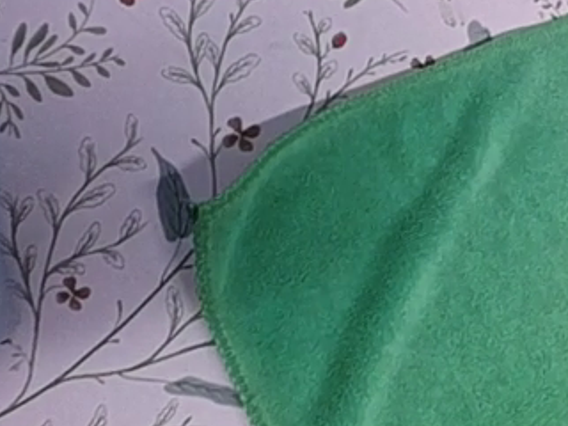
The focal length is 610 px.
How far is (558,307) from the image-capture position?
0.24 metres

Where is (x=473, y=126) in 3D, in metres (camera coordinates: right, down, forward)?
(0.079, -0.036, 0.242)

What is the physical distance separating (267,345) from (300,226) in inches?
1.81

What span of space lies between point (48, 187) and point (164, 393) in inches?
3.40

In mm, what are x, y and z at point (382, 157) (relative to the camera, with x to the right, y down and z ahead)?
(39, -22, 234)

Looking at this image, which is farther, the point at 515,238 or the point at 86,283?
the point at 515,238

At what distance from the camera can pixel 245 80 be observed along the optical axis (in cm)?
23.4

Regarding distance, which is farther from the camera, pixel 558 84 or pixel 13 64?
pixel 558 84

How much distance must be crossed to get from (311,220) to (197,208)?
4.6 cm

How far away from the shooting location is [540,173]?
244 millimetres

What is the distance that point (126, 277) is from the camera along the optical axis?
0.711 ft

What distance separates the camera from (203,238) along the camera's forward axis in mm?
208

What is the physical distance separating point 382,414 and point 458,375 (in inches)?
1.34

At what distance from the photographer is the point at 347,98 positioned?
23.9 centimetres

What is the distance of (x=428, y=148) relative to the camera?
238mm

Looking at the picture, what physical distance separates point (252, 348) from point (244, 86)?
0.10 metres

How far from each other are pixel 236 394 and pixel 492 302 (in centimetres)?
10.7

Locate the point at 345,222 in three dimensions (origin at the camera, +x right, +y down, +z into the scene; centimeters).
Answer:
(2.3, 0.4, 22.9)

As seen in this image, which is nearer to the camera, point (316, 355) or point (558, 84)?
point (316, 355)

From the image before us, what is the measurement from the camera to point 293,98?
23.6 cm

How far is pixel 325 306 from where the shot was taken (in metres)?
0.22
